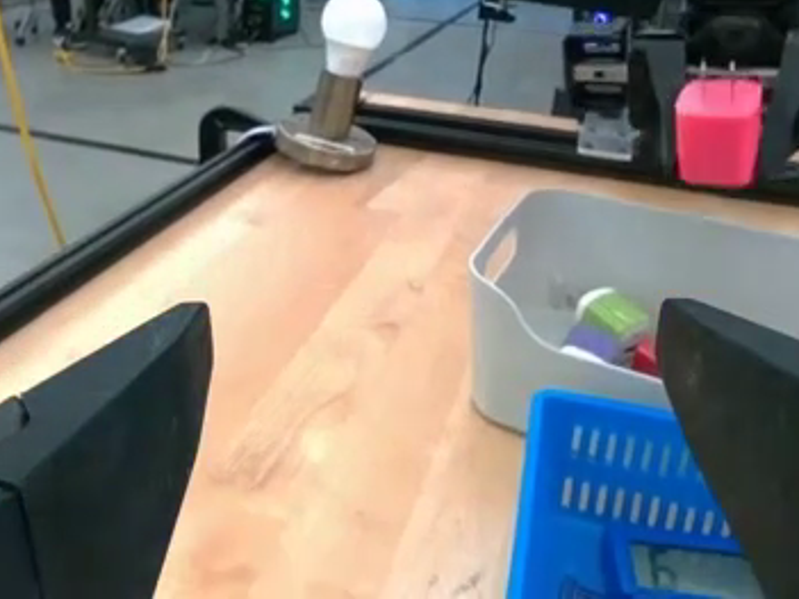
<question>Which of the image's two halves, left or right, should you print if you want the part of the blue basket at [613, 477] out of the print?</question>
<answer>left</answer>
<question>To fix the centring error on the pink plug at [718, 101], should the camera be rotated right or left?</question>
<answer>right</answer>
<question>If a vertical line through the gripper splits the frame and I delete the piece holding the pink plug at [718, 101], is it the right or left piece that gets deleted?</question>
<answer>right</answer>
